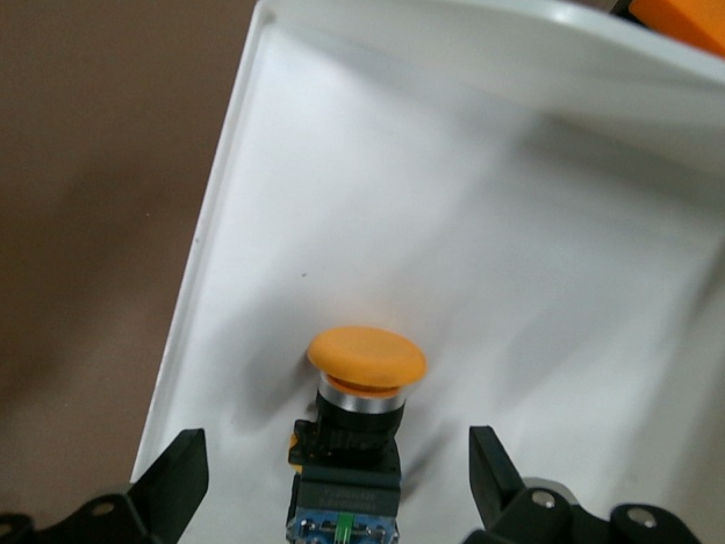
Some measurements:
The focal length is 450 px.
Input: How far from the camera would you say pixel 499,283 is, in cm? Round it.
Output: ~18 cm
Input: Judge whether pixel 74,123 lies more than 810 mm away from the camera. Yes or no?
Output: no
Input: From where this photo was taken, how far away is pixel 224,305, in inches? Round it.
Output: ~7 in
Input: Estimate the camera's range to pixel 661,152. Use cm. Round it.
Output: ~17 cm
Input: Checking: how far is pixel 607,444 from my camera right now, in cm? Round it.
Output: ~20 cm
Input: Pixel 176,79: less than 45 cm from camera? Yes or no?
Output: yes
